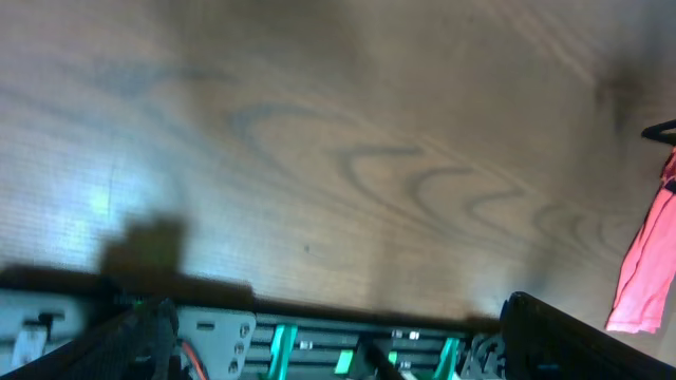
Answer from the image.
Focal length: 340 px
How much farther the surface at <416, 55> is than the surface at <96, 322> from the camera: 102 millimetres.
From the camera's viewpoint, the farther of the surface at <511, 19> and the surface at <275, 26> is the surface at <511, 19>.
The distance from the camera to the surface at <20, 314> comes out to 247 millimetres.
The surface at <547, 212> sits 512 millimetres from the camera.
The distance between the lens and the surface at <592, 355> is 64 millimetres.
